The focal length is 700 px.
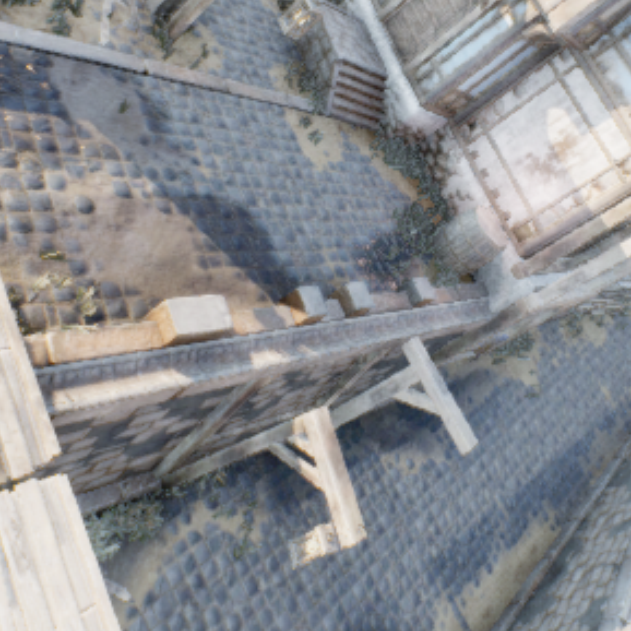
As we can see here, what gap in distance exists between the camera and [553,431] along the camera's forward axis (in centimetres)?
1753

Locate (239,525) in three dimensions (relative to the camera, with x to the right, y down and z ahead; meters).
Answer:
(-1.03, 2.98, 11.75)

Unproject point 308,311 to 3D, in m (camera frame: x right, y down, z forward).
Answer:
(-0.03, -0.13, 8.99)

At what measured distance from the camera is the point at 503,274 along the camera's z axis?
12995 millimetres

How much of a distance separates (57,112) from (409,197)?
22.4ft

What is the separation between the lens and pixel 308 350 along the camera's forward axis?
9216 millimetres

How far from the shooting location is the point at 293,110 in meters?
11.6

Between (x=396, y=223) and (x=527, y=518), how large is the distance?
7.59 m

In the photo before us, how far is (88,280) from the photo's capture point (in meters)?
7.52

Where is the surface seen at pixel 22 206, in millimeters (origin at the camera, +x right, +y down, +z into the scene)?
(-2850, -1162, 7358)

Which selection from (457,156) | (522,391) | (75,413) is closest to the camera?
(75,413)

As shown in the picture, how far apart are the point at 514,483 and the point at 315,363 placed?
8.29 m

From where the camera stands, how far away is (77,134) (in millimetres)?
8210

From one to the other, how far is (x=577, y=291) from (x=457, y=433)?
5152 mm

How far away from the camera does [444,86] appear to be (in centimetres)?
1258

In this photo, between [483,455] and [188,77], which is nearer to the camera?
[188,77]

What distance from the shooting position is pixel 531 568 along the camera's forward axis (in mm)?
15359

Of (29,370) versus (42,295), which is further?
(42,295)

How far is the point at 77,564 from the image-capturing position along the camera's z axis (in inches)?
242

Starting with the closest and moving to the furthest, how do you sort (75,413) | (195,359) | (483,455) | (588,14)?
(75,413) < (195,359) < (588,14) < (483,455)

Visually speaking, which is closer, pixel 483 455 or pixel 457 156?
pixel 457 156

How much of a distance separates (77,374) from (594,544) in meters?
11.8

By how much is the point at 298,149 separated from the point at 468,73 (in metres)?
3.81
